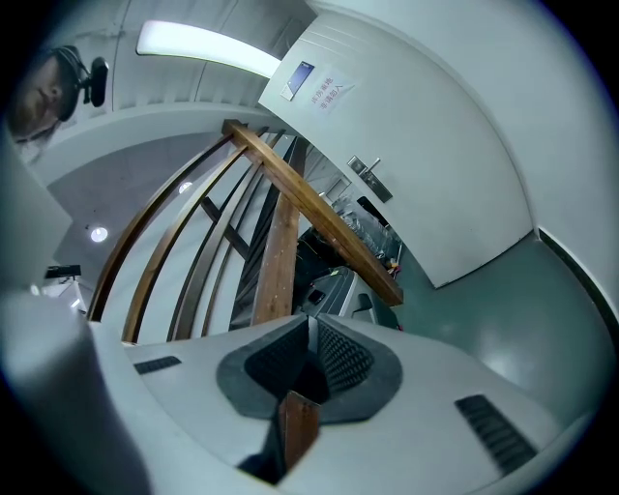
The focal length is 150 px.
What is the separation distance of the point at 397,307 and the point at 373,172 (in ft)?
3.773

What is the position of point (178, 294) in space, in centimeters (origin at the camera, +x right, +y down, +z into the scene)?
(-160.0, 58.5, 136.3)

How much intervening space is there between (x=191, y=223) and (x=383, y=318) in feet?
8.466

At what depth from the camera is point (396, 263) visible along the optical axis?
158.0 centimetres

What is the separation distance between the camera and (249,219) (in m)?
2.450

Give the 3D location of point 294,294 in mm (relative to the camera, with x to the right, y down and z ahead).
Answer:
(-126, 369, 1079)

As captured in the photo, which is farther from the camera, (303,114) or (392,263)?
(392,263)

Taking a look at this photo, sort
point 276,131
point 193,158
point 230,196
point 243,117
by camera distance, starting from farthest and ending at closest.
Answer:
point 230,196 > point 276,131 > point 243,117 > point 193,158

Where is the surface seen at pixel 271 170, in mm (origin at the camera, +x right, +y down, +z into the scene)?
(-327, -621, 1106)

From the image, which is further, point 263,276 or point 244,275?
point 244,275

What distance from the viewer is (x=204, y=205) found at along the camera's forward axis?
2.007m

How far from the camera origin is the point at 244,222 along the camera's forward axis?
7.756 ft

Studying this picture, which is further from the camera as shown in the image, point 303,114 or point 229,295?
point 229,295

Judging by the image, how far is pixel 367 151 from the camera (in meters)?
0.750

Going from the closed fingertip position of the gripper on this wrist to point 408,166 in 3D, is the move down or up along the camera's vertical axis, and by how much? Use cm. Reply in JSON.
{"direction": "up", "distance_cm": 50.6}

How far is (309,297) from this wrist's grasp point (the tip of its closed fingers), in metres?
0.819

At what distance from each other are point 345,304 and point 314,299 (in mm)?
177

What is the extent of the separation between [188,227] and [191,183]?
107.6 centimetres

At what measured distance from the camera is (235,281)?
1885mm

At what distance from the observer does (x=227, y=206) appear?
72.3 cm

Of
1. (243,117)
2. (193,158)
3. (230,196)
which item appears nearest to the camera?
(193,158)

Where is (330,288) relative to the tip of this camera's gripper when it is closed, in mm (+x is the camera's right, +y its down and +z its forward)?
(116, 189, 702)

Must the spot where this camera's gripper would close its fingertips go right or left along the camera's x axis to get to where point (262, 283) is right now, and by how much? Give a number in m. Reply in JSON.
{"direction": "left", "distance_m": 0.248}

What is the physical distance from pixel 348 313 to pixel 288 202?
926 millimetres

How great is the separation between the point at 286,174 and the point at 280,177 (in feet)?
0.184

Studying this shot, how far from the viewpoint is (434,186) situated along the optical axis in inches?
26.08

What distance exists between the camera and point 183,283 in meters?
1.449
